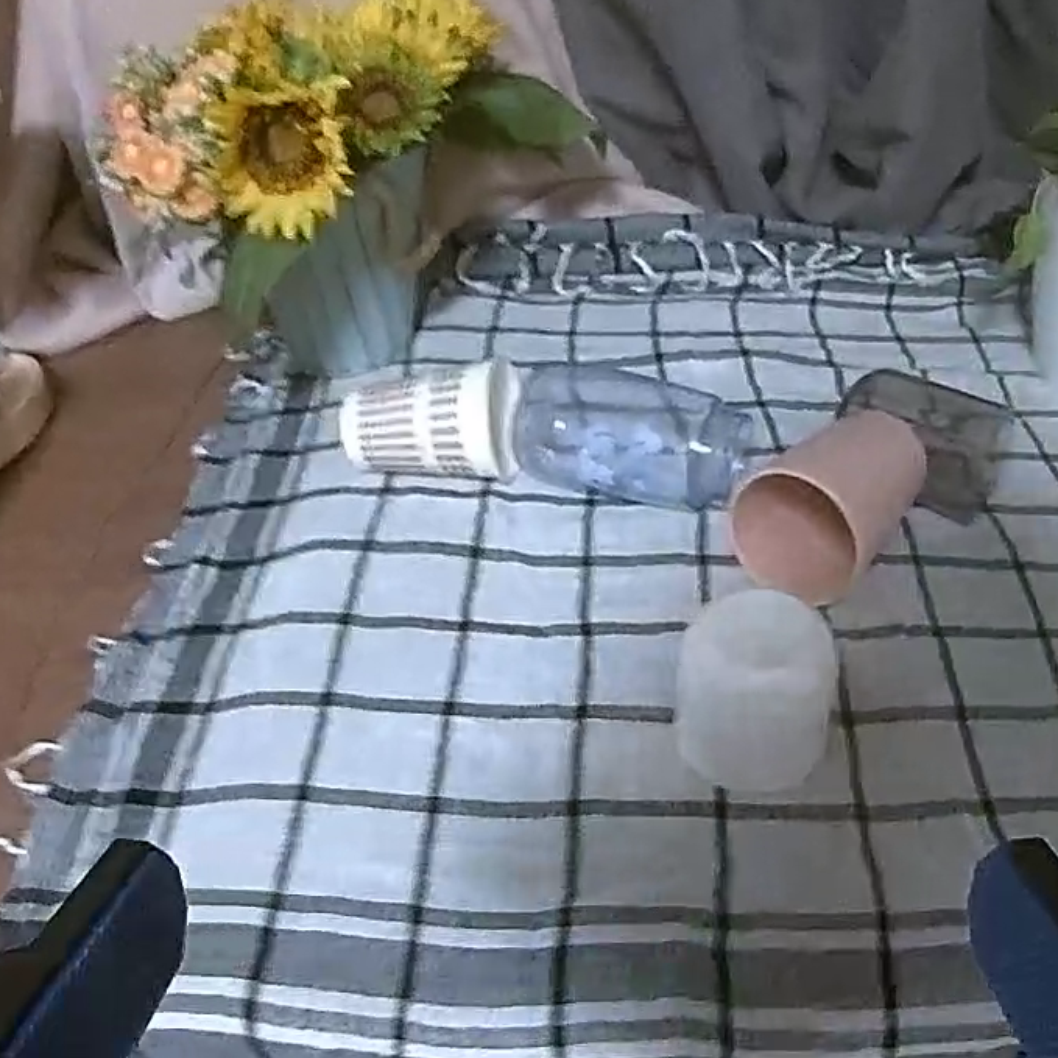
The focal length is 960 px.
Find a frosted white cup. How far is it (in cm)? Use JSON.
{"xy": [756, 681], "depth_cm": 35.5}
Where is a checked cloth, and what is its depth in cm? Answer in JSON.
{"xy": [384, 709], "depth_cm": 42.5}
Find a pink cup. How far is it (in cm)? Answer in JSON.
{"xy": [790, 533], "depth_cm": 47.3}
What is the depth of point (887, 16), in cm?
57.0
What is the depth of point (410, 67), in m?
0.50
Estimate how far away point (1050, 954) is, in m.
0.08
